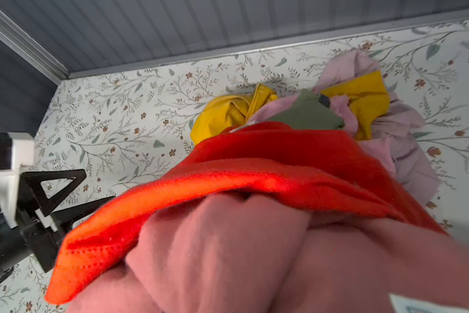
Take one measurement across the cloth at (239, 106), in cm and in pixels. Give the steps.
Actual span ≈ 15.6 cm
Edge pixels: (192, 127), (274, 92)
Span in pixels = √((274 - 192)² + (127 - 92)²) = 89 px
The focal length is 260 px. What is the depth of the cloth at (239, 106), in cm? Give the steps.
Distance = focal length × actual span / span in pixels = 260 × 15.6 / 89 = 45.6 cm
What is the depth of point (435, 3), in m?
0.46
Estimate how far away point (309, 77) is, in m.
0.50
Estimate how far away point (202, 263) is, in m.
0.08
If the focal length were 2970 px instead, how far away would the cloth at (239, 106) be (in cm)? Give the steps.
Distance = focal length × actual span / span in pixels = 2970 × 15.6 / 89 = 520.6 cm
